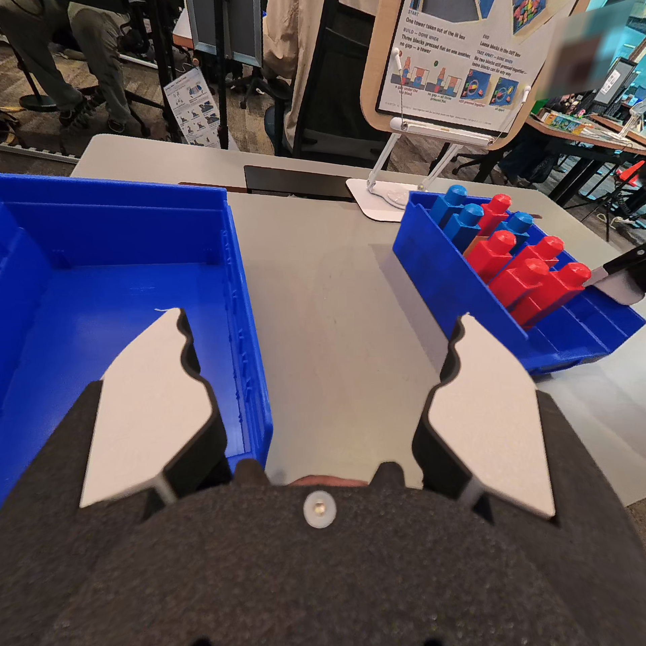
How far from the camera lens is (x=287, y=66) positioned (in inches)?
41.55

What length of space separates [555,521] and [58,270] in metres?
0.452

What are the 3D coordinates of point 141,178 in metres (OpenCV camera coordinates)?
(-0.309, -0.246, 0.462)

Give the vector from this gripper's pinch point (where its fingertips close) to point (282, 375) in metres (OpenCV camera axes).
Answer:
(-0.044, 0.068, 0.156)

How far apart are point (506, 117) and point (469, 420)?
0.657 metres

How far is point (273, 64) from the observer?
1.056 metres

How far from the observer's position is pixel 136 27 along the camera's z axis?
1.836m

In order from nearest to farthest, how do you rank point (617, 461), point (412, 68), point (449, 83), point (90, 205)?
point (90, 205), point (617, 461), point (412, 68), point (449, 83)

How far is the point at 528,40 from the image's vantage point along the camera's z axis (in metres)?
0.425

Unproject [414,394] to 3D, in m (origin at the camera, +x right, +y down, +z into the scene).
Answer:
(0.108, 0.085, 0.320)

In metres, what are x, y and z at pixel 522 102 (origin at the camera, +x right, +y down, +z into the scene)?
(0.353, -0.391, 0.481)

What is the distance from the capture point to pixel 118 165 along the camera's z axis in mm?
472

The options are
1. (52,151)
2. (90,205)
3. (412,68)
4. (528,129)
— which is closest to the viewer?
(90,205)

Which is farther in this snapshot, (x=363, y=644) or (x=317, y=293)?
(x=317, y=293)

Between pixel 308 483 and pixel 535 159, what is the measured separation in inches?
140.92

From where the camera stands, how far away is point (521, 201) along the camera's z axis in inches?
31.37

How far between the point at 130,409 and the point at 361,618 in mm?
68

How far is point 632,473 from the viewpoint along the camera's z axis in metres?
0.319

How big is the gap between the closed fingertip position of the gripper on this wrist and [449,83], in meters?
0.516

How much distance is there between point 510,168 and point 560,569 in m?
3.569

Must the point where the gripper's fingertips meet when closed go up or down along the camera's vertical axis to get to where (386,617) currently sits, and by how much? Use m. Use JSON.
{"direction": "down", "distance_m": 0.051}

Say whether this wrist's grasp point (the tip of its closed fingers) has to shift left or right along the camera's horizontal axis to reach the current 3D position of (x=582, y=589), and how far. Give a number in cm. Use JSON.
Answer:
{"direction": "right", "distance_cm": 4.3}

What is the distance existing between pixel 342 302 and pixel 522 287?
22.2 cm

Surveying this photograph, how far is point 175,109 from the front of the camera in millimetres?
1450

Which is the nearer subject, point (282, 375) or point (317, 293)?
point (282, 375)

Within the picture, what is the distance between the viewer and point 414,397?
1.044 feet
